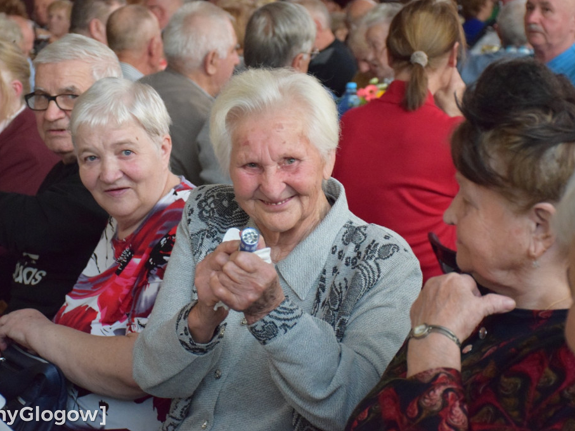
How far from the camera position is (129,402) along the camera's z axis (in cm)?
212

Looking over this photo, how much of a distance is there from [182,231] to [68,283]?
80cm

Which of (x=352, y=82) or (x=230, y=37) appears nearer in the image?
(x=230, y=37)

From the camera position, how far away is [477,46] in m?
6.05

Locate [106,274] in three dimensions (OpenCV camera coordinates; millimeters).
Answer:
(-594, 194, 2339)

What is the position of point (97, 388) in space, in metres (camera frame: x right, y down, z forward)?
(-0.56, 0.51, 2.10)

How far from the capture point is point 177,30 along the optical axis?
4166mm

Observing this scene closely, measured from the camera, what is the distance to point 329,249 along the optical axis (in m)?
1.91

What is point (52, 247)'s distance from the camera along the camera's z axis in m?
2.61

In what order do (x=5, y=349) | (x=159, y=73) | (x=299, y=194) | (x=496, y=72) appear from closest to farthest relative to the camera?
(x=496, y=72), (x=299, y=194), (x=5, y=349), (x=159, y=73)

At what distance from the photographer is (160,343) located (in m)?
1.78

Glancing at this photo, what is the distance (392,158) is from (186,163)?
48.1 inches

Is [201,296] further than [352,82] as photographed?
No

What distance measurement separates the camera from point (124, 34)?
4613mm

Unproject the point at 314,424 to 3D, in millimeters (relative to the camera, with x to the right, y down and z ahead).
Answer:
(66, 510, 1732)

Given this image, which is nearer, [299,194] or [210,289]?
[210,289]

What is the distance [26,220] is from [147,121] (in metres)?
0.66

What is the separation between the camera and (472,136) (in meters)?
1.44

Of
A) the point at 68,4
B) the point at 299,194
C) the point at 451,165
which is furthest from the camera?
the point at 68,4

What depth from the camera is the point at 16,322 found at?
2327 mm

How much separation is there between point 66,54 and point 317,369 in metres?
1.99

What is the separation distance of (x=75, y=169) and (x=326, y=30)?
3.80 metres

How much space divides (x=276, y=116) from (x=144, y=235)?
0.66m
